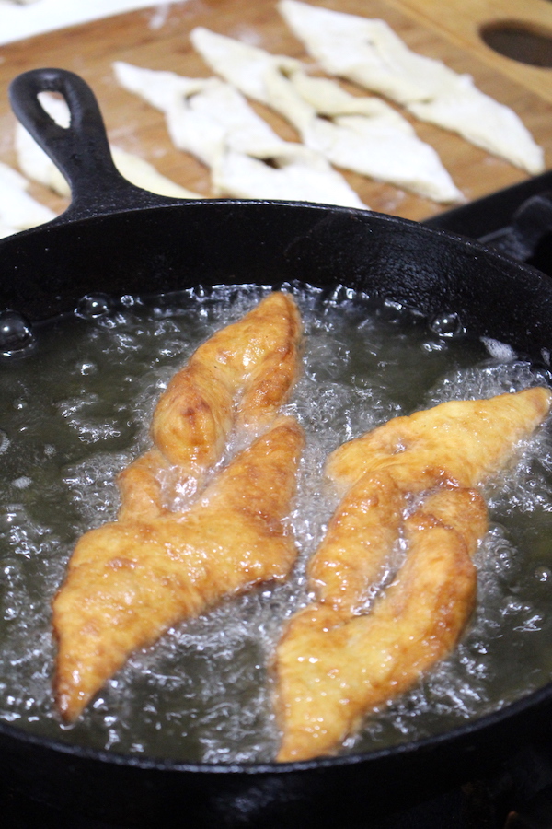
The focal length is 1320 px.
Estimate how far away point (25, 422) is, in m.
0.405
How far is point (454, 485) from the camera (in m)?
0.377
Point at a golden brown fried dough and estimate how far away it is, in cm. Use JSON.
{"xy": [200, 536], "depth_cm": 35.7}
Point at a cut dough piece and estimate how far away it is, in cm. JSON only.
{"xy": [341, 120], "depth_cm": 61.4}
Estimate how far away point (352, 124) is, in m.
0.609
